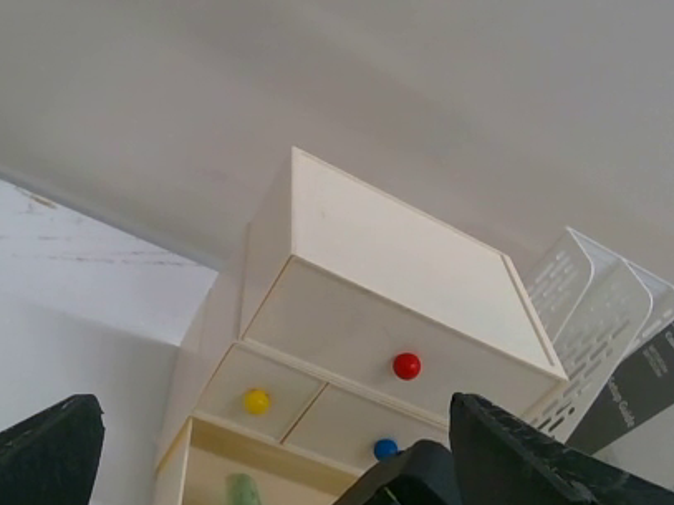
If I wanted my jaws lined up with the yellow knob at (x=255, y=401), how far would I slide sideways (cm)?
2.2 cm to the left
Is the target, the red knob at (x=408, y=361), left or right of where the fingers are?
right
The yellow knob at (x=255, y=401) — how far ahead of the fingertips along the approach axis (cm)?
17.6 cm
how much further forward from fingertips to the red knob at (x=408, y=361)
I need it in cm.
18.5 cm
